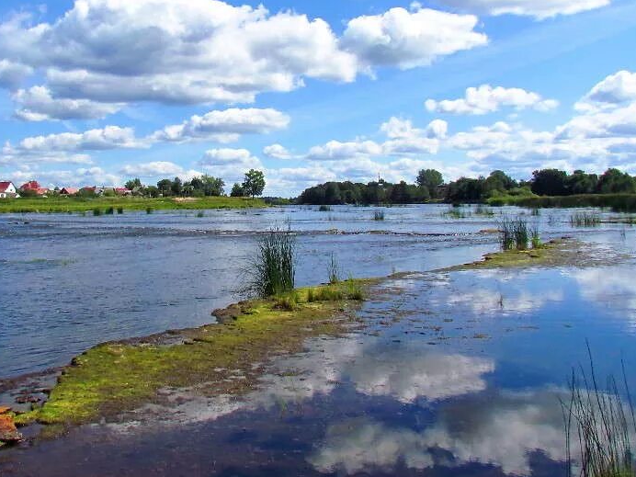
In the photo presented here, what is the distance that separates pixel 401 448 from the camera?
7.56 meters

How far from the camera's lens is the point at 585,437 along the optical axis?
7.13 meters

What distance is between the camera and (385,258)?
33.3 m

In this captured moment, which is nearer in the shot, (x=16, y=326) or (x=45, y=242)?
(x=16, y=326)

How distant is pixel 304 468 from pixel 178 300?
42.9 ft

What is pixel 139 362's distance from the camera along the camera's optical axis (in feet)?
37.6

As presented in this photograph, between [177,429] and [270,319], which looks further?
[270,319]

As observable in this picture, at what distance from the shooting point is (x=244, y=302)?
1813 cm

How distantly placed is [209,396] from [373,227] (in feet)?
183

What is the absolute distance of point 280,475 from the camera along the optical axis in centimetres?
683

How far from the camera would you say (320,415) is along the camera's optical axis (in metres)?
8.62

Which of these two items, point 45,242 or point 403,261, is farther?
point 45,242

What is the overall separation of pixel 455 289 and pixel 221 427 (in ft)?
43.6

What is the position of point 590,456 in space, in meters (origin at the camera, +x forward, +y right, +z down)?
(6.43, 2.45, 1.96)

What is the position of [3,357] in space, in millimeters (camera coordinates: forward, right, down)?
(12651, -6155, 2329)

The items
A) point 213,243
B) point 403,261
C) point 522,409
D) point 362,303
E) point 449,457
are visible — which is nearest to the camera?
point 449,457

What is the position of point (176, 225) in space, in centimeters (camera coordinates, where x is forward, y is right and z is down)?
(6881, -1498, -133)

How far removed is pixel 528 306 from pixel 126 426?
38.0 ft

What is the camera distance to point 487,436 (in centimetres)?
801

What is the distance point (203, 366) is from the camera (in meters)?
11.2

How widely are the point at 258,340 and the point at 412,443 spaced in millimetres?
5893

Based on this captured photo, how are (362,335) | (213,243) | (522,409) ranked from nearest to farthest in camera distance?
(522,409) < (362,335) < (213,243)

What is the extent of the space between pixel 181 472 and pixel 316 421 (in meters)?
2.06
